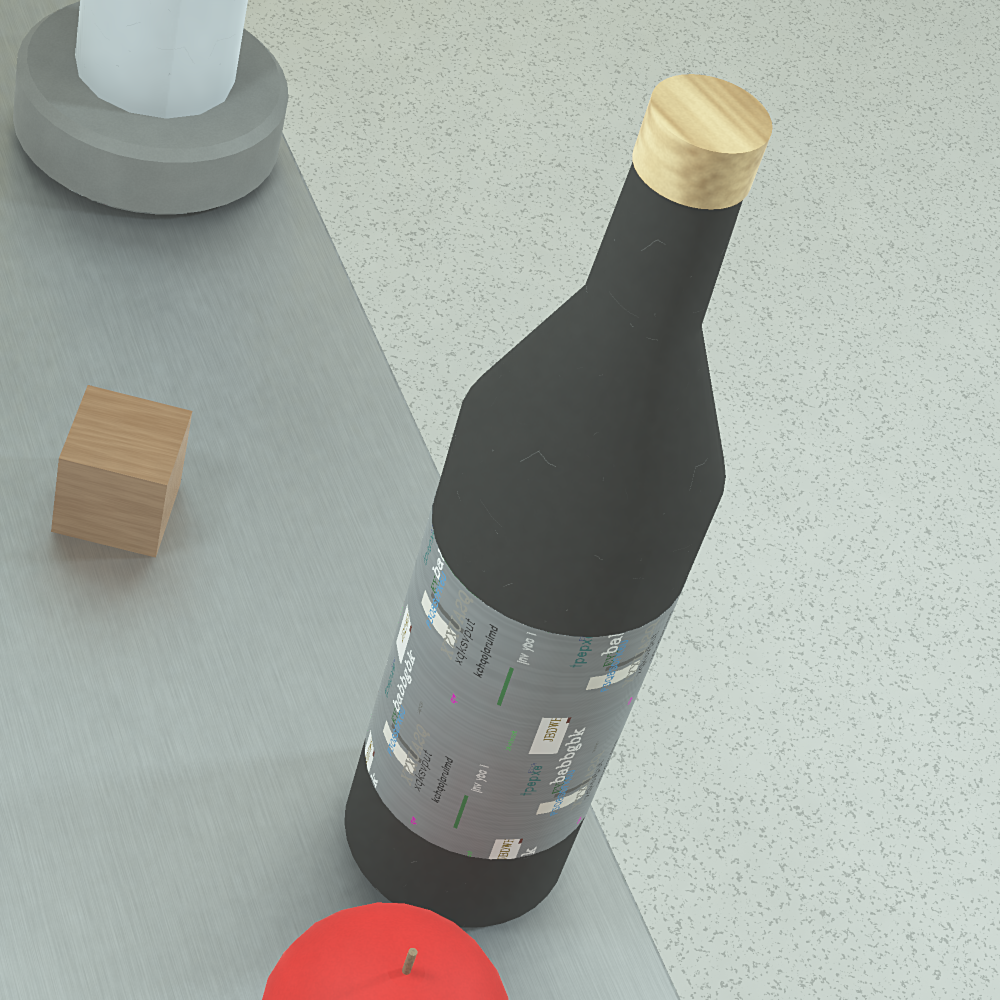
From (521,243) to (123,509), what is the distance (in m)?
1.258

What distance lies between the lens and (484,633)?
0.606m

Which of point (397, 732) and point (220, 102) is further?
point (220, 102)

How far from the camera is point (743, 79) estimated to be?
88.69 inches

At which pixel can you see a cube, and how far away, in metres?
(120, 471), 0.755 metres

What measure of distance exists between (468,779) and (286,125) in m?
1.464

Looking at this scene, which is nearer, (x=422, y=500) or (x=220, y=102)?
(x=422, y=500)

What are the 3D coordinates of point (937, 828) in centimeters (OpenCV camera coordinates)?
(32.7, 24.6, 163.0)

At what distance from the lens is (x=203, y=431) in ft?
2.723

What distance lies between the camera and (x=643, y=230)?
529 mm

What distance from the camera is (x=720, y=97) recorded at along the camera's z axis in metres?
0.522

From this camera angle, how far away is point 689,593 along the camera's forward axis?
1.739m

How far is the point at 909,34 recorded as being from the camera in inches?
93.83

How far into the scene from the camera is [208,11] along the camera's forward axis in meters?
0.866

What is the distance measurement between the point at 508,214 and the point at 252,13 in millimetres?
354

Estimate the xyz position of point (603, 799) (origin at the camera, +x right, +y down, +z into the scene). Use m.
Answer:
(0.075, 0.217, 1.580)

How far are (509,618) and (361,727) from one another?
6.59 inches

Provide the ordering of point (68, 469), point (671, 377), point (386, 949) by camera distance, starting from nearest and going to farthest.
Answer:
point (671, 377), point (386, 949), point (68, 469)
